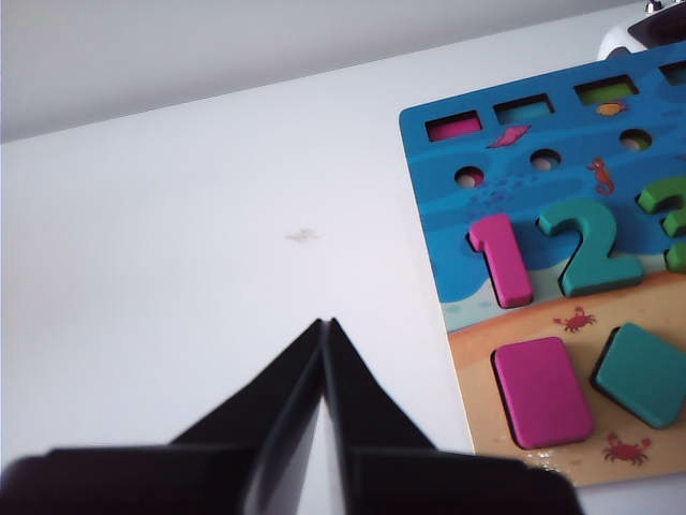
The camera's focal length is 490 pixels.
Which has more distance from the camera: the spot at (522,147) or the spot at (235,61)?
A: the spot at (522,147)
B: the spot at (235,61)
B
Depth comparison between the spot at (575,126) and the spot at (587,400): which is farther?
A: the spot at (587,400)
B: the spot at (575,126)
B
Determine whether the spot at (615,446) or the spot at (132,313) is closer to the camera.
A: the spot at (132,313)
B: the spot at (615,446)
B
